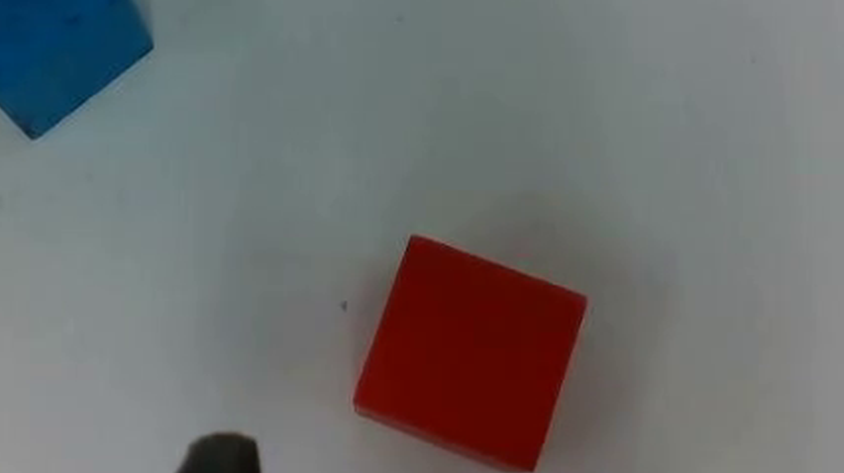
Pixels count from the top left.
If the image were displayed upside down on a monitor, which of the blue cube at pixel (22, 2) or the red cube at pixel (472, 355) would a viewer see further up the screen?
the red cube

If the photo is revealed on screen with a downward wipe, which of the blue cube at pixel (22, 2) or the red cube at pixel (472, 355) shows up first?
the blue cube

Suppose the picture is shown in a mirror. Does the blue cube at pixel (22, 2) then appear on the left?
no

In standard image coordinates, is the x value of the blue cube at pixel (22, 2) less than half the image width?
yes

